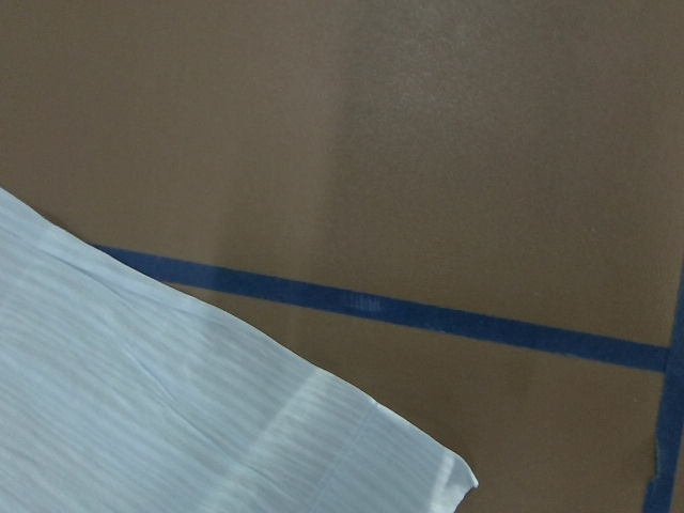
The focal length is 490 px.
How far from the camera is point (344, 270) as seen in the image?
200mm

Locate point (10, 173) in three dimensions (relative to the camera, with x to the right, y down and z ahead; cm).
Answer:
(-14.3, -3.5, 21.1)

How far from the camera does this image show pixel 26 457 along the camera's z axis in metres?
0.20

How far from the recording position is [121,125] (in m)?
0.21

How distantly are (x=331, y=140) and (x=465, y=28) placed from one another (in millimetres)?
71

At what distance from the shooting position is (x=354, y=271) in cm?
19.9

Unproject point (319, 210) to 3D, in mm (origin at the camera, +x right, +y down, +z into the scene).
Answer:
(-10, -18, 202)

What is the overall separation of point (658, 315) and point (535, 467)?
0.08m

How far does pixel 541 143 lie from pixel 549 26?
48 millimetres

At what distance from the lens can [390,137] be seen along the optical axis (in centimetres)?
20.1

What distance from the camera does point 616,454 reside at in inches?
7.46

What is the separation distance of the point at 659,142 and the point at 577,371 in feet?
0.31

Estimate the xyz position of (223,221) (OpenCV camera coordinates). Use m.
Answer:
(-0.049, -0.014, 0.204)

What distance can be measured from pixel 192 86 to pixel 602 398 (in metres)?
0.21

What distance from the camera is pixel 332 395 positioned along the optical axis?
7.75 inches

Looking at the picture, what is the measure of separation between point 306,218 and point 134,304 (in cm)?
7.9

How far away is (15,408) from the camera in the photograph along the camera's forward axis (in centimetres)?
20.5

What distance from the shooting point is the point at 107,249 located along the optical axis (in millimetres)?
207
